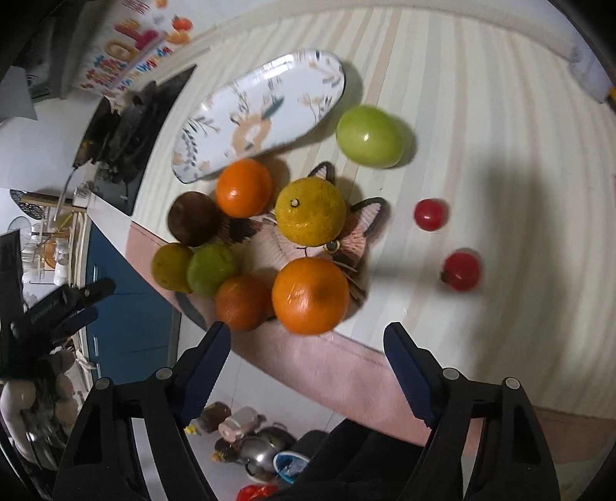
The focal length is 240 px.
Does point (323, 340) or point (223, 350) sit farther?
point (323, 340)

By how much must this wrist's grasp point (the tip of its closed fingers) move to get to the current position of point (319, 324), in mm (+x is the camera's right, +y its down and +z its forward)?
(8, 9, 42)

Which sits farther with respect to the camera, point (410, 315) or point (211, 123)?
point (211, 123)

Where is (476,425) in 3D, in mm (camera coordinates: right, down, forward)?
(151, 144, 131)

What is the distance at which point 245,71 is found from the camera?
11.22 inches

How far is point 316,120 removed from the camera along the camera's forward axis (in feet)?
0.681

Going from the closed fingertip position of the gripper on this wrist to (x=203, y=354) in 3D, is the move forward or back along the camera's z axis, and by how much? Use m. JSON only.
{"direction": "back", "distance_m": 0.048}

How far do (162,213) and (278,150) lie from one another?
0.236m

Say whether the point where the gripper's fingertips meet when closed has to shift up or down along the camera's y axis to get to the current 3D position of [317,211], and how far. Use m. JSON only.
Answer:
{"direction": "up", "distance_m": 0.072}

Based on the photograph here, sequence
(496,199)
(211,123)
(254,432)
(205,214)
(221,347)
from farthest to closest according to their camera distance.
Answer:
(254,432) > (211,123) > (205,214) > (496,199) > (221,347)

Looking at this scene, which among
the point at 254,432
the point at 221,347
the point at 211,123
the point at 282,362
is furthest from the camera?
the point at 254,432

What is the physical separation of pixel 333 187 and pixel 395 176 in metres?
0.057

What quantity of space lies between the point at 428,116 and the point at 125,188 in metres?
0.631

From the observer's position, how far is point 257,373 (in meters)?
1.173

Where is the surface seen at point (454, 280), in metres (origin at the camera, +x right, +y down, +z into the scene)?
(0.103, 0.013, 0.143)

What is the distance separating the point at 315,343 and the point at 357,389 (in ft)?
0.187

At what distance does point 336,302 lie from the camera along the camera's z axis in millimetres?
169

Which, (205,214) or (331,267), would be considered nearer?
(331,267)

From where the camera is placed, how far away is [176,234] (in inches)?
9.52

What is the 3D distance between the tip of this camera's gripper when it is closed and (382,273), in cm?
8.6

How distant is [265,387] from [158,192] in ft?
3.699

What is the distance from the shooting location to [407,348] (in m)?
0.083

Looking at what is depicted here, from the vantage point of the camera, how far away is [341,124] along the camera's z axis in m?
0.164

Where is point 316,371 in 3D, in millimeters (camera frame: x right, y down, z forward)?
(10, 101, 203)

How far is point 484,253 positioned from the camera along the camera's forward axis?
0.483 feet

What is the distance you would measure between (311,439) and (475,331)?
1.139 m

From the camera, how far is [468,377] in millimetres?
143
